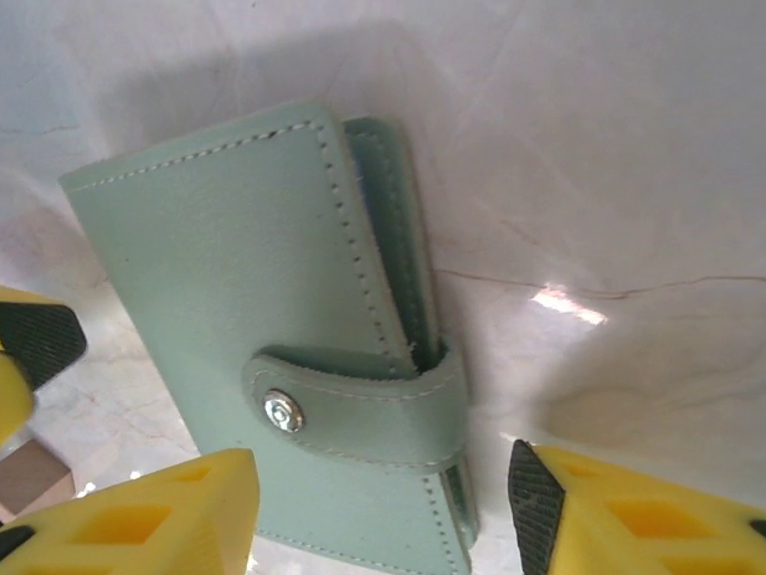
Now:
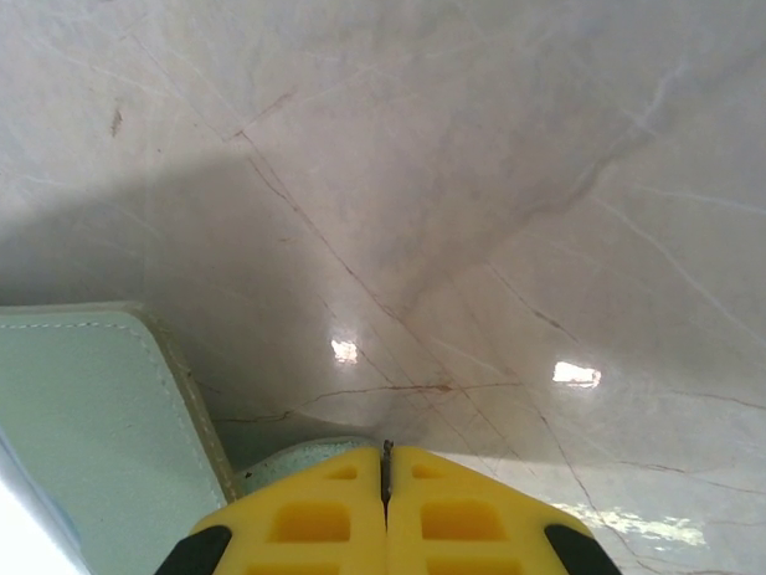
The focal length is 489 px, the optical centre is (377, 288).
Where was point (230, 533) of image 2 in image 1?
on the gripper
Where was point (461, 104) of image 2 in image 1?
out of view
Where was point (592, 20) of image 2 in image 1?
out of view
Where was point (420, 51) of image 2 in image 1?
out of view
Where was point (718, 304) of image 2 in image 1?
out of view
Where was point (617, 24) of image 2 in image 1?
out of view
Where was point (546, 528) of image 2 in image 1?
on the gripper
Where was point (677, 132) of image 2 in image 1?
out of view
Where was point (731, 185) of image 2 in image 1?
out of view
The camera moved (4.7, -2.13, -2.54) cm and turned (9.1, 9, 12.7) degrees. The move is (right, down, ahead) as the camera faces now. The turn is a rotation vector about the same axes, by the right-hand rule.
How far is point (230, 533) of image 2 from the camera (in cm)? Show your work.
Same point in image 1: it moves with the camera, so can't triangulate
Estimated depth: about 6.2 cm
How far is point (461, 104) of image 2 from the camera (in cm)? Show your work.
Same point in image 1: out of view, so can't triangulate
Estimated depth: about 7.1 cm
